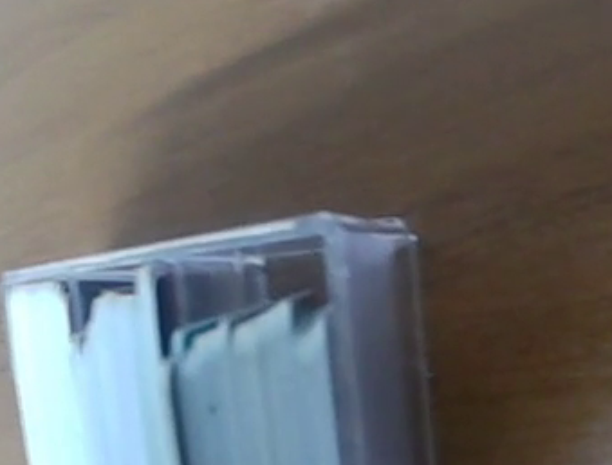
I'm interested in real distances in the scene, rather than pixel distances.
Prompt: So how far is the spot at [58, 249] from the spot at [141, 159]?
Response: A string stretched from the spot at [58, 249] to the spot at [141, 159] would measure 4.4 centimetres.

Prompt: What is the direct line distance between the spot at [2, 271] and the spot at [520, 273]?
Response: The 3D distance between the spot at [2, 271] and the spot at [520, 273] comes to 17.1 centimetres.

Prompt: Which sits in front relative to the camera, the spot at [141, 159] or the spot at [549, 36]?
Response: The nearer to the camera, of the spot at [141, 159] and the spot at [549, 36], is the spot at [549, 36].

Prompt: Depth-wise, which is further back, the spot at [520, 273] or the spot at [58, 249]?
Response: Of the spot at [520, 273] and the spot at [58, 249], the camera is farther from the spot at [58, 249].

Prompt: In this photo, does the spot at [416, 296] lie less than 8 centimetres from the point the shot was taken from?
Response: No

Prompt: nearer the camera? the spot at [459, 368] or the spot at [2, 271]
Response: Weighing the spot at [459, 368] against the spot at [2, 271] for camera distance, the nearer is the spot at [459, 368].

Prompt: How far is the spot at [459, 368] away from the spot at [549, 36]?
Response: The spot at [459, 368] and the spot at [549, 36] sit about 6.8 centimetres from each other.

